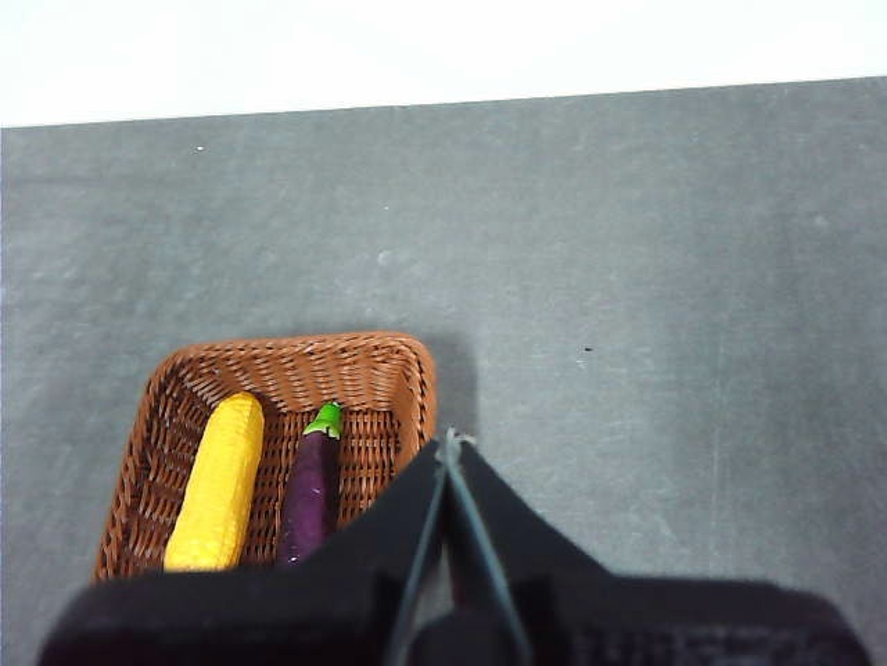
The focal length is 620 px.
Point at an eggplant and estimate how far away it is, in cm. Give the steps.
Pixel: (309, 514)
Opposite edges: (288, 481), (338, 488)
Apparent size = √((338 - 288)² + (488 - 481)²) = 50 px
Real size ≈ 3.1 cm
Depth = focal length · real size / apparent size = 620 · 3.1 / 50 = 38.4 cm
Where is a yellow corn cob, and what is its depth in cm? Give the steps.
Pixel: (208, 537)
Opposite edges: (190, 476), (251, 496)
Apparent size = √((251 - 190)² + (496 - 476)²) = 64 px
Real size ≈ 4.0 cm
Depth = focal length · real size / apparent size = 620 · 4.0 / 64 = 38.8 cm
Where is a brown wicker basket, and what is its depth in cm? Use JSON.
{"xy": [377, 373], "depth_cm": 42.7}
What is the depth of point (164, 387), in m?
0.418
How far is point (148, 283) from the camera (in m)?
0.544
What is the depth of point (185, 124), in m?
0.649
